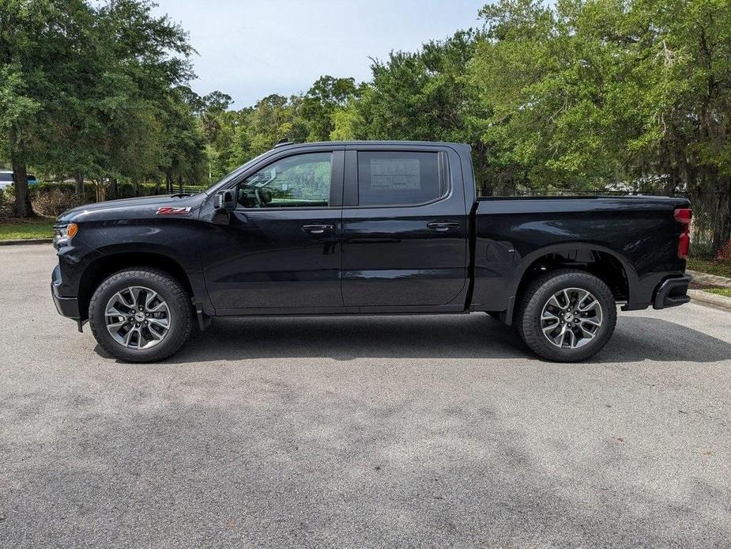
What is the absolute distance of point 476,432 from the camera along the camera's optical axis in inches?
142

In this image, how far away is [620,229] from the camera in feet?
16.6

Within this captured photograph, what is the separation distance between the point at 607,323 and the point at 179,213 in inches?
157

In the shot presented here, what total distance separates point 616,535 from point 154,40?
30.6 metres

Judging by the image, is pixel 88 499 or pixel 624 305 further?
pixel 624 305

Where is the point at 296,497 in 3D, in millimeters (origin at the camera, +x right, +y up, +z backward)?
(-354, -1145, -2848)

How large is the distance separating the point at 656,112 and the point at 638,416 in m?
7.98

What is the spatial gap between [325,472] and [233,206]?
2624 millimetres

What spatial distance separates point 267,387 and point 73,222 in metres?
2.33

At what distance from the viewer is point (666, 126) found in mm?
10617

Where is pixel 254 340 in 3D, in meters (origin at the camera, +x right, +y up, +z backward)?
(-1.16, -0.69, -5.81)

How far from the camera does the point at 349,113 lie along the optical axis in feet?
140

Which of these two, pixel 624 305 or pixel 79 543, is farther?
pixel 624 305

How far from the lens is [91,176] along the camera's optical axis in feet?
64.6

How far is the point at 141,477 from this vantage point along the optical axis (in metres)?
3.03

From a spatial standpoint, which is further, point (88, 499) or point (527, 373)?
point (527, 373)

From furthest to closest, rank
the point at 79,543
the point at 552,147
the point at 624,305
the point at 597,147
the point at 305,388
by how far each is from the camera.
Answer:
the point at 552,147 → the point at 597,147 → the point at 624,305 → the point at 305,388 → the point at 79,543

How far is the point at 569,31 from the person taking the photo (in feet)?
45.8

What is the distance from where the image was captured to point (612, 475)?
3086 millimetres

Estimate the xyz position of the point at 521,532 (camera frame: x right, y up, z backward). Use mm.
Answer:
(729, -1202, -2576)

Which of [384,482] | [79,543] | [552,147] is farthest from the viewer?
[552,147]

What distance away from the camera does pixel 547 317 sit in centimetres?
511

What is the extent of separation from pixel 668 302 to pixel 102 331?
516cm
